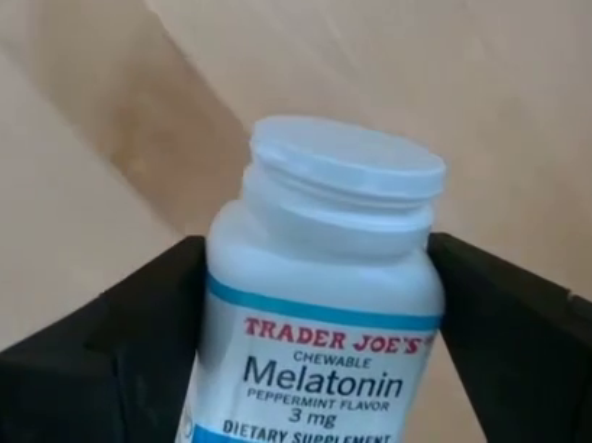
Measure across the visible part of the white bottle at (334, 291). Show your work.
Real size ≈ 4.5 cm
Edge pixels: (208, 273), (443, 308)
Size in pixels = √((443 − 208)² + (308 − 273)²) = 238 px
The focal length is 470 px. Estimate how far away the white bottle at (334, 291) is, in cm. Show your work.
Distance = focal length × real size ÷ size in pixels = 470 × 4.5 ÷ 238 = 8.9 cm
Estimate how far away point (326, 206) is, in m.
0.086
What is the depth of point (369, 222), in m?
0.086
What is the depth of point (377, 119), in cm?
18.1
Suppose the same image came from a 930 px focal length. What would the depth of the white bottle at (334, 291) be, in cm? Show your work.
Distance = focal length × real size ÷ size in pixels = 930 × 4.5 ÷ 238 = 17.6 cm
